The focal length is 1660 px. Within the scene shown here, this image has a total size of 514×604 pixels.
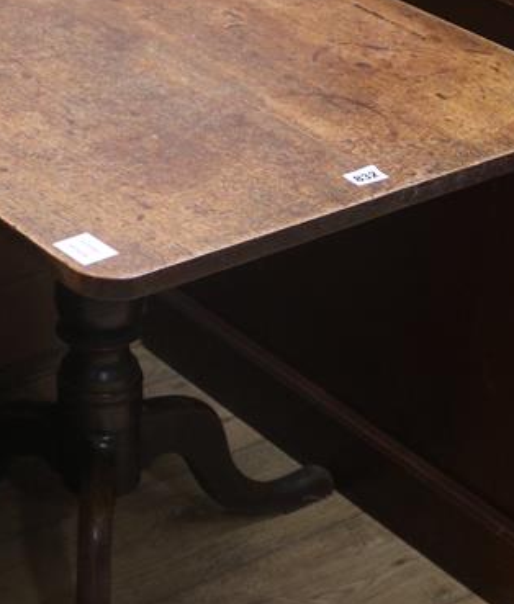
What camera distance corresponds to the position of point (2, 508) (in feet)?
7.30

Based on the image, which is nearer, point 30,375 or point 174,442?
point 174,442

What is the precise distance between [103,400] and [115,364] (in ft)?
0.15

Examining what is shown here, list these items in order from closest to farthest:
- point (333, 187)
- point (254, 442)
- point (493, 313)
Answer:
point (333, 187)
point (493, 313)
point (254, 442)

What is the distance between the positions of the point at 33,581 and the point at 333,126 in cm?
82

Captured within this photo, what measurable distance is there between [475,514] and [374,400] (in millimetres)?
220

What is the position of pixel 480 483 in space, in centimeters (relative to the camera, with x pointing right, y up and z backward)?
(28, -23, -209)

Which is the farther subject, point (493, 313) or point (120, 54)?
point (493, 313)

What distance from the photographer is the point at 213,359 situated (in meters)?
2.45

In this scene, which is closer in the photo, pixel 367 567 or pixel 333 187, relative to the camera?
pixel 333 187

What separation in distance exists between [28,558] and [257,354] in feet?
1.51

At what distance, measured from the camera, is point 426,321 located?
2087 mm

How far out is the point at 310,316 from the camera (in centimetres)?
227

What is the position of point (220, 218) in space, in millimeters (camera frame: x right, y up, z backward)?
(-31, 71, -1404)

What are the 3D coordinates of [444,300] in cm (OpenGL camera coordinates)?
(23, 0, -205)

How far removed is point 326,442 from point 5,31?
82cm

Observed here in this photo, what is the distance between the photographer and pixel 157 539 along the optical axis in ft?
7.18

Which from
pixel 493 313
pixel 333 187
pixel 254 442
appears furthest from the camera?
pixel 254 442

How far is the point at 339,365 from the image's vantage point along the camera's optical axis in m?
2.25

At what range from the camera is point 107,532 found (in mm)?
1836

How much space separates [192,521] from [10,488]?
0.85ft

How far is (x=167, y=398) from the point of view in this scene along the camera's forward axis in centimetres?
210

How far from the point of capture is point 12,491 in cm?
226
